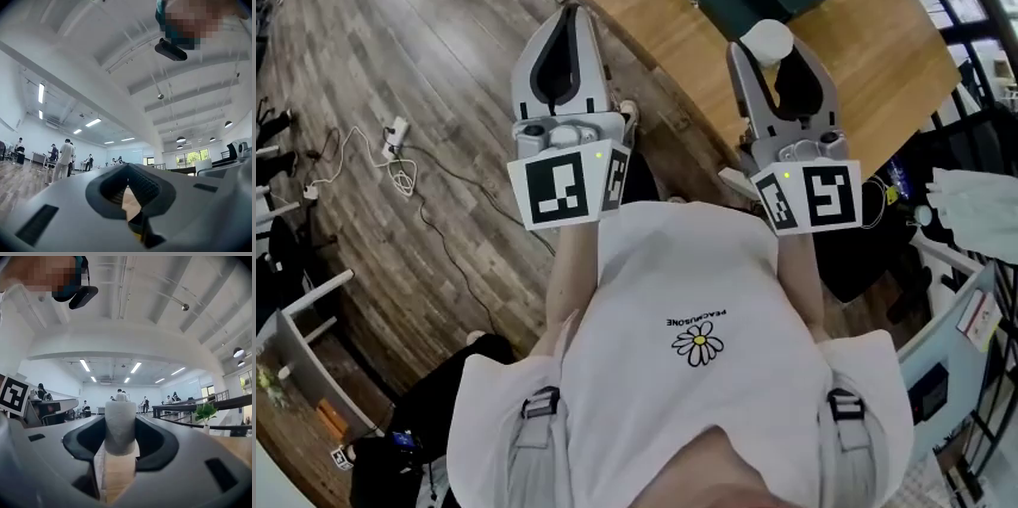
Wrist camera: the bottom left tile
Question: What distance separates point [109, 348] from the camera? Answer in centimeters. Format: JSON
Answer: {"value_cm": 148.5}

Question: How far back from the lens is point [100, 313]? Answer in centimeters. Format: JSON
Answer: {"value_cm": 162.0}

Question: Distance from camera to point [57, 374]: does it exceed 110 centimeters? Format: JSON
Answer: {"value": true}

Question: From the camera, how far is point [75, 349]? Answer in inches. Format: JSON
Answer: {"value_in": 52.3}

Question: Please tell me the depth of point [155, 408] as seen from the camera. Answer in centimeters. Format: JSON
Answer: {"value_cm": 140.1}

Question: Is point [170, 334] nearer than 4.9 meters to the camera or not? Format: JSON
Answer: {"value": true}

